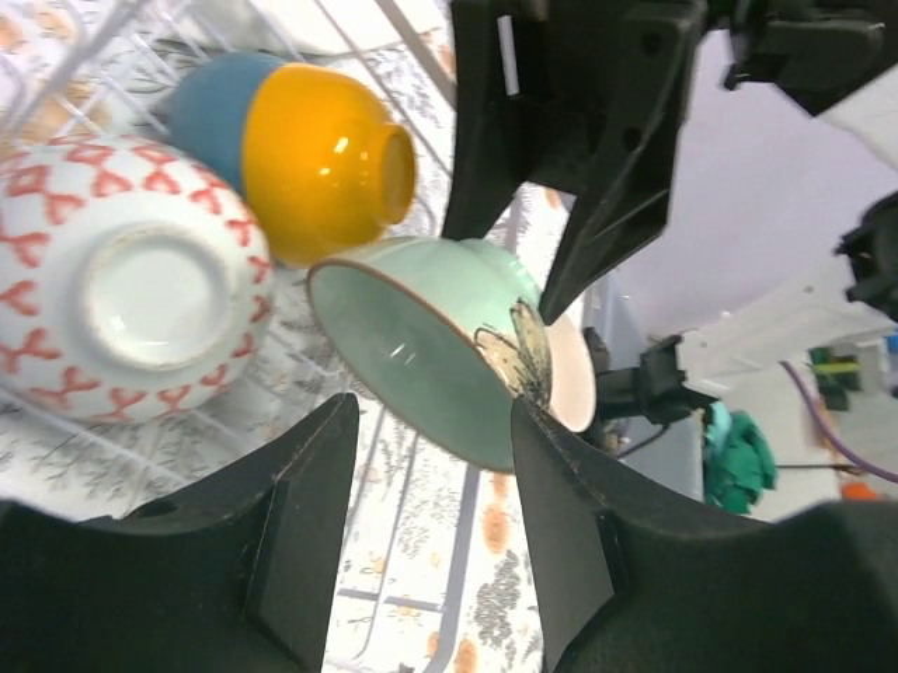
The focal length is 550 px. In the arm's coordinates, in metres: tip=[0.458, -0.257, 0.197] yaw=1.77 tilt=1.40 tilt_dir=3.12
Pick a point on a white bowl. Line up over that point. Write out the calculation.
White bowl: at (138, 276)
Going straight down, the gripper lands at: (137, 475)
Error right in the image ≈ -0.053 m
Error up in the image ≈ 0.047 m
Image right, in the arm's axes = (cos(yaw), sin(yaw)) = (cos(1.77), sin(1.77)) = (-0.198, 0.980)
Image up, in the arm's axes = (-sin(yaw), cos(yaw)) = (-0.980, -0.198)
Move = error right × image right + error up × image up = -0.053 × (-0.198, 0.980) + 0.047 × (-0.980, -0.198) = (-0.036, -0.061) m
New position = tip + move = (0.458, -0.257) + (-0.036, -0.061) = (0.422, -0.318) m
Distance to move = √((-0.036)² + (-0.061)²) = 0.071 m
Lined up already (within 0.02 m)? 0.071 ≥ 0.02, so no
